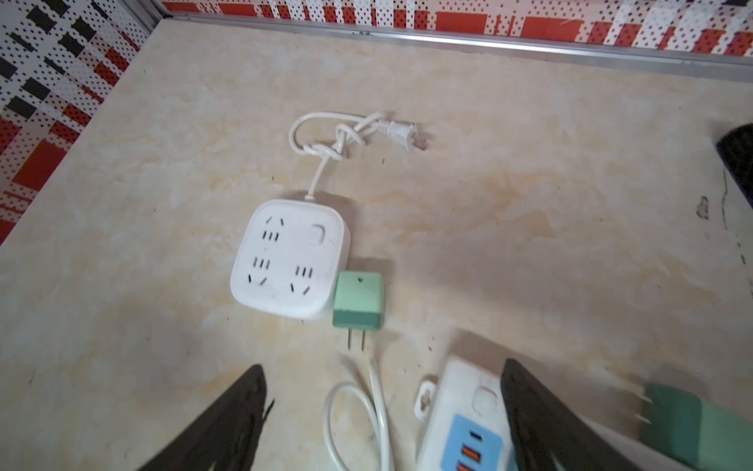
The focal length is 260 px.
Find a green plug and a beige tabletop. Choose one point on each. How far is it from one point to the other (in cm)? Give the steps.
Green plug: at (358, 299), depth ≈ 22.2 cm
Beige tabletop: at (530, 183), depth ≈ 26.4 cm
Offset across the image ≈ 19.5 cm
Depth offset = 26.4 - 22.2 = 4.2 cm
Distance = √(offset across the image² + depth offset²) = √(19.5² + 4.2²) = 19.9 cm
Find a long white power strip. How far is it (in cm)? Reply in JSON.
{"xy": [460, 411], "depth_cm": 18.6}
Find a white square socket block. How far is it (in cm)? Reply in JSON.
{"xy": [289, 257], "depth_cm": 23.8}
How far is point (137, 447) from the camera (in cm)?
23.2
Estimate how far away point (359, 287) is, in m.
0.226
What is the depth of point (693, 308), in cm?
21.4
